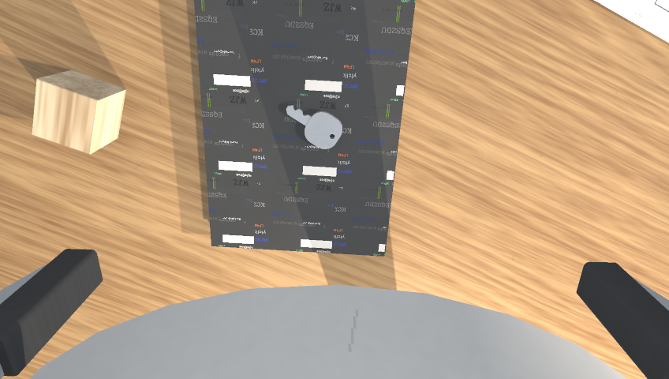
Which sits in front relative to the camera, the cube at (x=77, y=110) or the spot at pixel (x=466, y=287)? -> The cube at (x=77, y=110).
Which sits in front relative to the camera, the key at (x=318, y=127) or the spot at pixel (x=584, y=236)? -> The key at (x=318, y=127).
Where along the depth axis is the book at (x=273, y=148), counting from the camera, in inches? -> ~13.3in.
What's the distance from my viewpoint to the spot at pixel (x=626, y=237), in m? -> ~0.380m.
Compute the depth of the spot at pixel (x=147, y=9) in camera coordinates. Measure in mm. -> ~313mm.
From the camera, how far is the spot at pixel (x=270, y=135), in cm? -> ~33.4cm.
